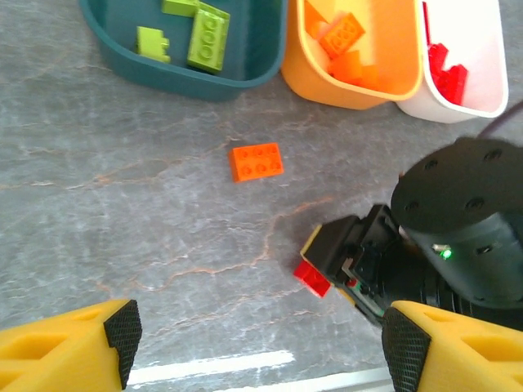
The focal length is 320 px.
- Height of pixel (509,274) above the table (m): 0.218
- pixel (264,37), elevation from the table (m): 0.037
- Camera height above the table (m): 0.297
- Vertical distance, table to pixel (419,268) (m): 0.149
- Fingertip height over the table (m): 0.209
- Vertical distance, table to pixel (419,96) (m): 0.045
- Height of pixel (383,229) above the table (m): 0.118
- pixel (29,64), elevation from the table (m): 0.000
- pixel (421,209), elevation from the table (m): 0.197
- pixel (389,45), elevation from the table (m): 0.029
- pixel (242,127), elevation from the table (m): 0.000
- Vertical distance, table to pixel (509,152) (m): 0.224
